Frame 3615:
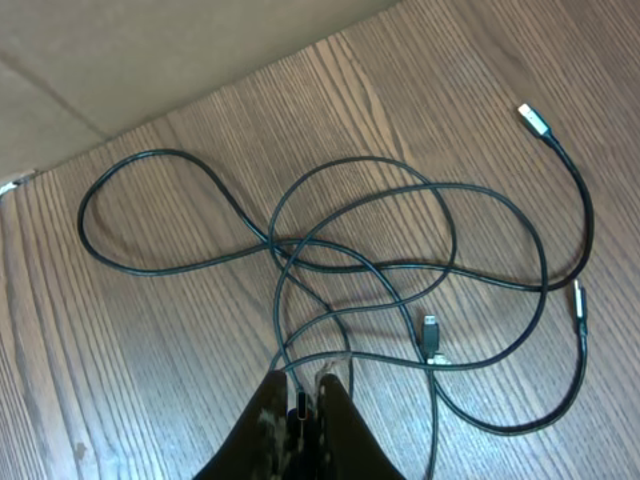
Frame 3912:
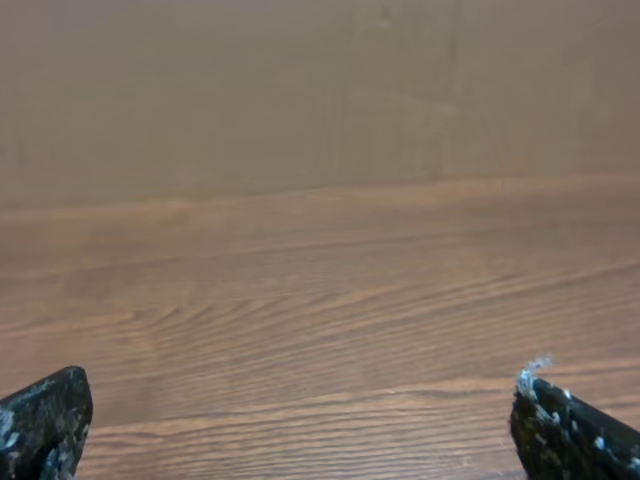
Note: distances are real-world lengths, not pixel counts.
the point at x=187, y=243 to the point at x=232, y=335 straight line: 17.2 cm
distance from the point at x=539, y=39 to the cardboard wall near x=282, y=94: 36.2 cm
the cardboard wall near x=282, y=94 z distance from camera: 56.7 cm
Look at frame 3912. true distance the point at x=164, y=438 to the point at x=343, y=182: 44.7 cm
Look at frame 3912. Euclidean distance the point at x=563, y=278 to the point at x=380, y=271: 18.1 cm
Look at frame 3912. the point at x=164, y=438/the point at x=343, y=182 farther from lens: the point at x=343, y=182
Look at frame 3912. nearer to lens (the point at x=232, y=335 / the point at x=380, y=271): the point at x=232, y=335
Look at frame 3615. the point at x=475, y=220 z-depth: 35.5 cm
